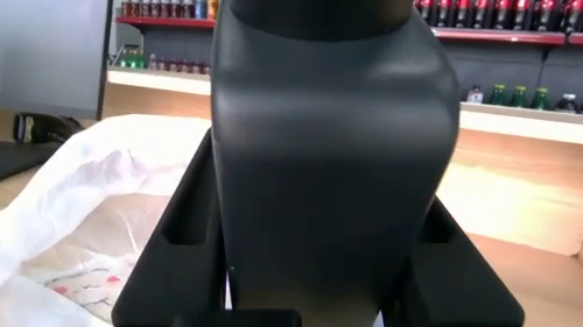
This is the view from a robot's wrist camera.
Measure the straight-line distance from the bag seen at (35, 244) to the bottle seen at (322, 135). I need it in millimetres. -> Approximately 430 mm
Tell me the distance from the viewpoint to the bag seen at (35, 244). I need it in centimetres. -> Approximately 38.2 cm
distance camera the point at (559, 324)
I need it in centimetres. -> Approximately 38.7 cm
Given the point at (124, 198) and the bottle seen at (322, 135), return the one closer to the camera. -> The bottle seen at (322, 135)
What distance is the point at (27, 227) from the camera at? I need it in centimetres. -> Approximately 37.2 cm
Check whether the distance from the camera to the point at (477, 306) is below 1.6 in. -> No
